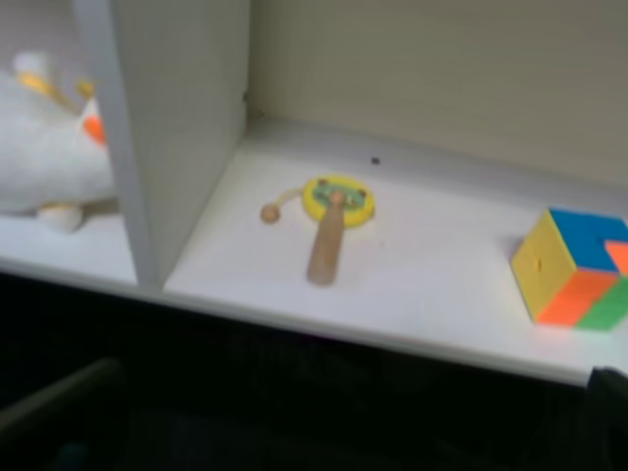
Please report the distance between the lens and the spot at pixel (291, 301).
Roughly 23.8 centimeters from the viewpoint.

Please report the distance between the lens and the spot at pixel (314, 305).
Roughly 23.8 centimeters from the viewpoint.

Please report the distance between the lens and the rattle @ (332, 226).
Roughly 27.0 centimeters from the viewpoint.

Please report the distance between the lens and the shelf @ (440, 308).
Roughly 24.8 centimeters from the viewpoint.

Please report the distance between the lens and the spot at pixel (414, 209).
Roughly 31.1 centimeters from the viewpoint.

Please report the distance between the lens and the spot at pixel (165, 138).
Roughly 19.7 centimeters from the viewpoint.

